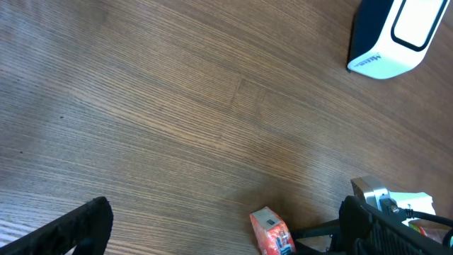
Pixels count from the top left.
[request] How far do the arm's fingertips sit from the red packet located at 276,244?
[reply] My estimate: 18.7 centimeters.
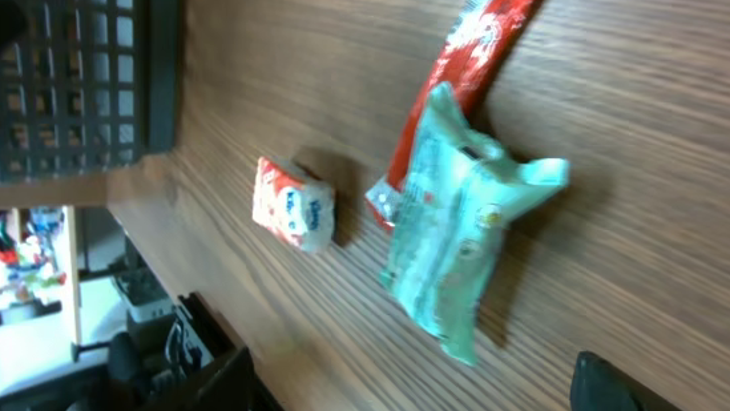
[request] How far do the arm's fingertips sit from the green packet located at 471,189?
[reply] My estimate: 9.8 centimeters.
